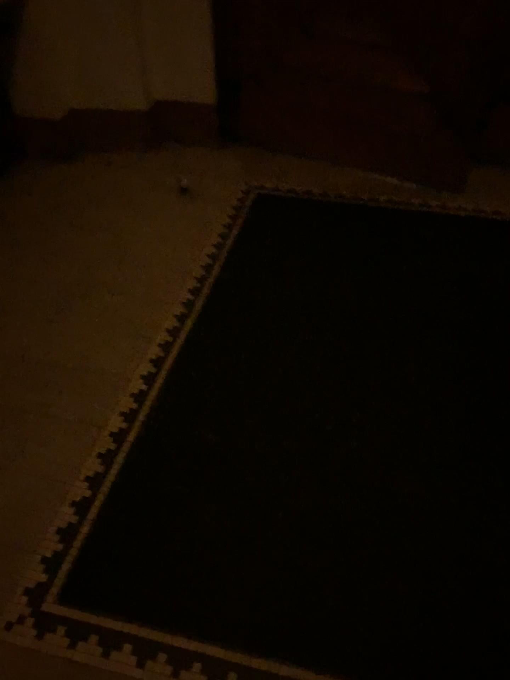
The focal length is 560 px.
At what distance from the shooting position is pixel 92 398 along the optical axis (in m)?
1.76

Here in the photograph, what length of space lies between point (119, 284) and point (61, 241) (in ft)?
1.39

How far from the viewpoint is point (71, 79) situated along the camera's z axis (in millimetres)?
2824

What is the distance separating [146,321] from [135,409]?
1.32ft

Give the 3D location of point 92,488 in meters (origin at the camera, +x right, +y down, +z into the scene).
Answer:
(-0.44, 0.42, 1.52)

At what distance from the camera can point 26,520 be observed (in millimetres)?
1461

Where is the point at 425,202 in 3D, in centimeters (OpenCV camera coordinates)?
(80, -61, 262)

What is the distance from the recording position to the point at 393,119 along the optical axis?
2.60 m

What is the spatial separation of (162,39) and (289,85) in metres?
0.68

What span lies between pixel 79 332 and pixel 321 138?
5.31 feet

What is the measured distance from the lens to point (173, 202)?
2.63 metres

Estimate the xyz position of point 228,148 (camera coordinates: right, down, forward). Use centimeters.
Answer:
(-14, -99, 303)

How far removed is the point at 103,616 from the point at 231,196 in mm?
1913

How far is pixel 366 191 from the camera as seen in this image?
2.69 metres

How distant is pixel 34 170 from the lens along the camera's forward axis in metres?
2.87

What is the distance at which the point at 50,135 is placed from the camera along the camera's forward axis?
2916 millimetres

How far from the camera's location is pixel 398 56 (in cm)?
242
